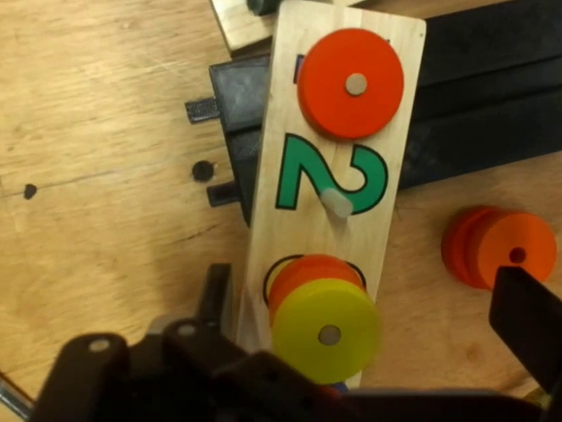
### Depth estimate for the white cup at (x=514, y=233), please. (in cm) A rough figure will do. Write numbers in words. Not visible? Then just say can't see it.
can't see it

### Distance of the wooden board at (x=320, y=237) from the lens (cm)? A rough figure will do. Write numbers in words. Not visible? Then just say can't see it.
nineteen centimetres

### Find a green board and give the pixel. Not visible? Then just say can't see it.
can't see it

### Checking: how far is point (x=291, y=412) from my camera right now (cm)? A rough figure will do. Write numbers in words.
eight centimetres

